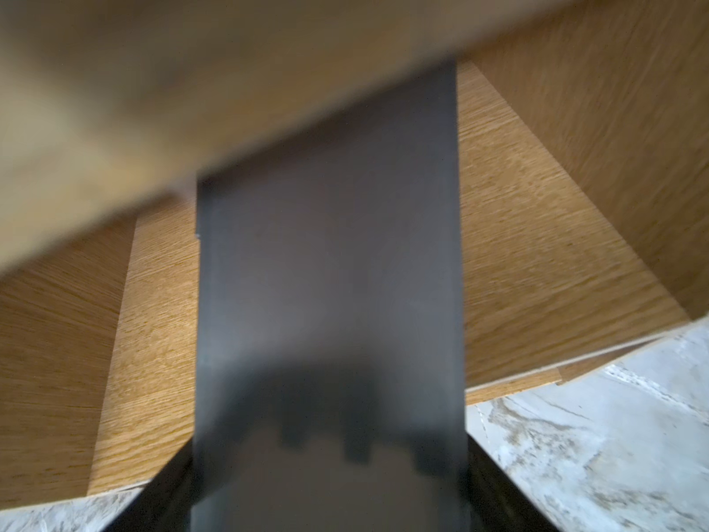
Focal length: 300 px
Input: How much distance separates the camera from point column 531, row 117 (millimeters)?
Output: about 168 mm
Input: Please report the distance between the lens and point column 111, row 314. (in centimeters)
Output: about 20.8 cm
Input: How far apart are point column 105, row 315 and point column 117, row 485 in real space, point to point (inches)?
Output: about 4.1 in
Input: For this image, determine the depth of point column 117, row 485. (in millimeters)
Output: about 158 mm
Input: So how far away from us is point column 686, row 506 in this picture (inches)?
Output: about 8.9 in
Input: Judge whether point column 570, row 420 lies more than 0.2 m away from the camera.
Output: yep
